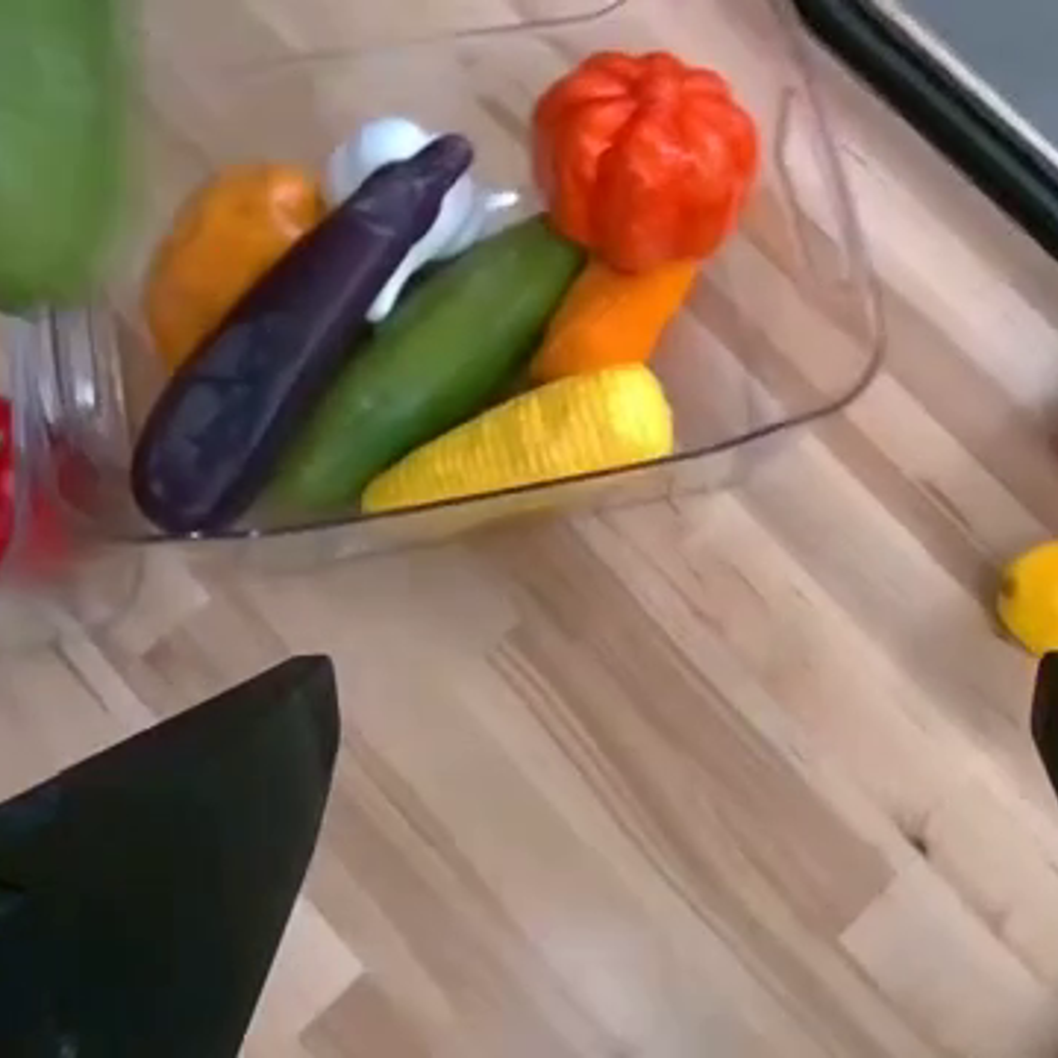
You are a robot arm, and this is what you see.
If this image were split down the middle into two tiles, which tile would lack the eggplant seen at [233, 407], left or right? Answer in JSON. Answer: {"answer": "right"}
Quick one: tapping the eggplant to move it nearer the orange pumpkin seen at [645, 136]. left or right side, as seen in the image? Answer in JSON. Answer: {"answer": "left"}
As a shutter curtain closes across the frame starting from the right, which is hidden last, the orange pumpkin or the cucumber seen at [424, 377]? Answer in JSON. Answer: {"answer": "the cucumber"}
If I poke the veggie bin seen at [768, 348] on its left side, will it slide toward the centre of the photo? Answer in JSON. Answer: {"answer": "no"}
